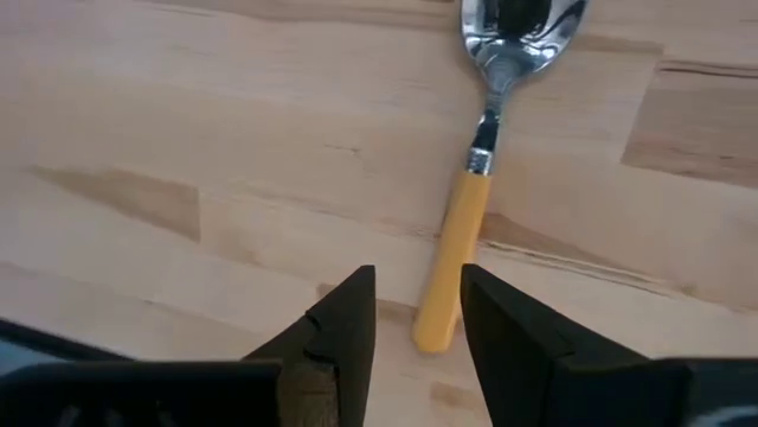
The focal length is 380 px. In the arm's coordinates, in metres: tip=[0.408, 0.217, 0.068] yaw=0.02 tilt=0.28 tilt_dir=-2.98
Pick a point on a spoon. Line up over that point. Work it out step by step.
Spoon: pixel (477, 178)
Where the gripper would land: (453, 198)
Gap right in the picture: about 0.009 m
Gap up in the picture: about 0.009 m
Picture right, in the arm's axes = (cos(yaw), sin(yaw)) = (cos(0.02), sin(0.02)) = (1.000, 0.020)
Picture up, in the arm's axes = (-sin(yaw), cos(yaw)) = (-0.020, 1.000)
Move = gap right * picture right + gap up * picture up = 0.009 * (1.000, 0.020) + 0.009 * (-0.020, 1.000) = (0.009, 0.009) m
Target = tip + move = (0.408, 0.217) + (0.009, 0.009) = (0.417, 0.226) m
Length of the move = sqrt(0.009^2 + 0.009^2) = 0.013 m
Lined up already (within 0.02 m)? 0.013 < 0.02, so yes
